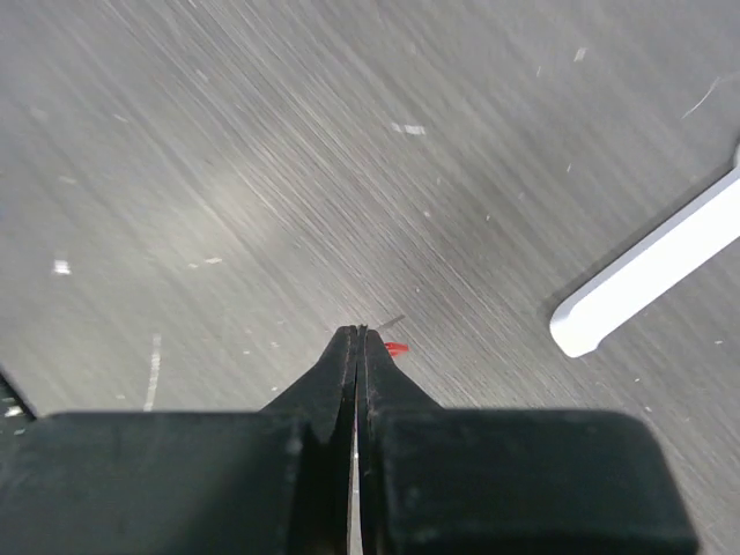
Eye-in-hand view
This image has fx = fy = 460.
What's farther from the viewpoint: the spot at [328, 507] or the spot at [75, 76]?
the spot at [75, 76]
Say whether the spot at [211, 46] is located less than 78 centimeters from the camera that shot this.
yes
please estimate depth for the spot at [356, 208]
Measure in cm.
32.9 centimeters
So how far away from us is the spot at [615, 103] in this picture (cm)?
30.4 centimeters
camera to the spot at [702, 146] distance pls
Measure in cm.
29.9 centimeters
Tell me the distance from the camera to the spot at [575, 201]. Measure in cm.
31.1 centimeters
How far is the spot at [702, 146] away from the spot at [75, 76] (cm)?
45.7 centimeters
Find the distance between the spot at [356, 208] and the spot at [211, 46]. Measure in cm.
16.3 centimeters
